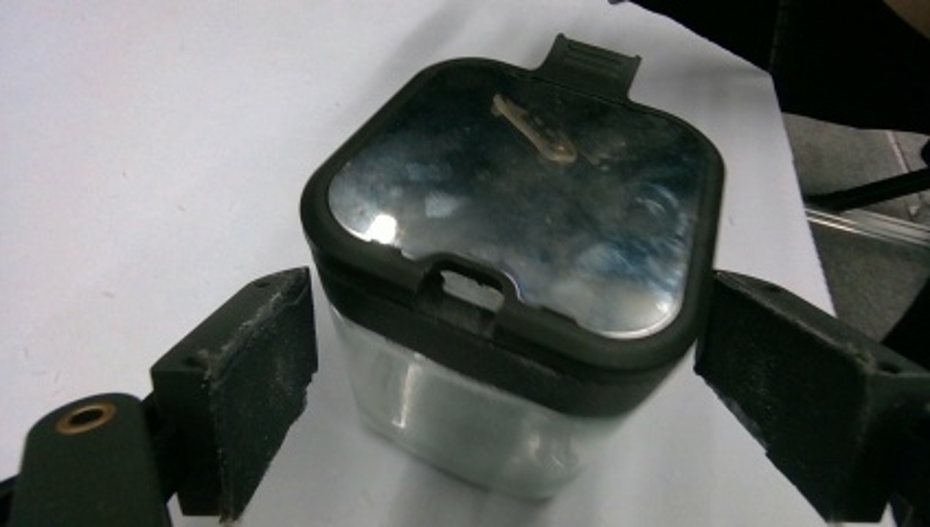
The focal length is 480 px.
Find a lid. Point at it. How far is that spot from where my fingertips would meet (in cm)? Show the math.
Where the fingertips would meet: pixel (505, 295), depth ≈ 11.4 cm
Lid: pixel (514, 181), depth ≈ 10.0 cm
Ahead = object depth - fingertip depth = 10.0 - 11.4 = -1.4 cm
Right of the fingertips ≈ 0.1 cm
Down from the fingertips ≈ -2.5 cm
Distance = sqrt(ahead^2 + right^2 + down^2) = sqrt((-1.4)^2 + 0.1^2 + (-2.5)^2) = 2.9 cm
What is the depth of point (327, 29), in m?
0.302
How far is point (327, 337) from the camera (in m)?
0.168
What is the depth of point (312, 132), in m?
0.238
